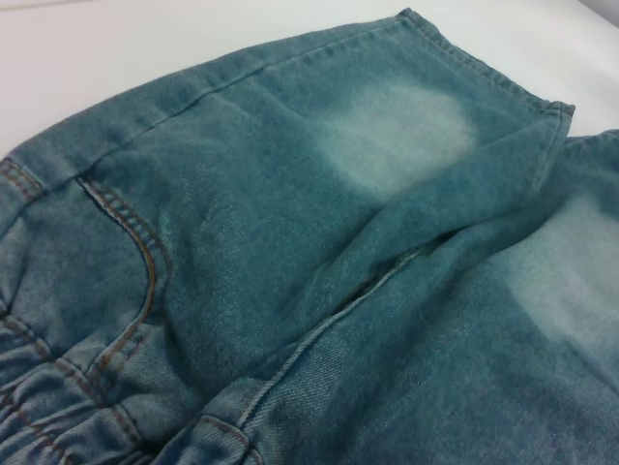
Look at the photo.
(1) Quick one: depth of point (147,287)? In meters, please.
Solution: 0.25 m
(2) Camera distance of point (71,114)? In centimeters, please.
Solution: 31 cm
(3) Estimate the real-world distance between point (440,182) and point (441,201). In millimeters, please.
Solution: 15 mm
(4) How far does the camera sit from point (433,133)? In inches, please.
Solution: 17 in
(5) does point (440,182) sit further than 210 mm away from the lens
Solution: yes
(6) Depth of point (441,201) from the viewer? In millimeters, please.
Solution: 334 mm
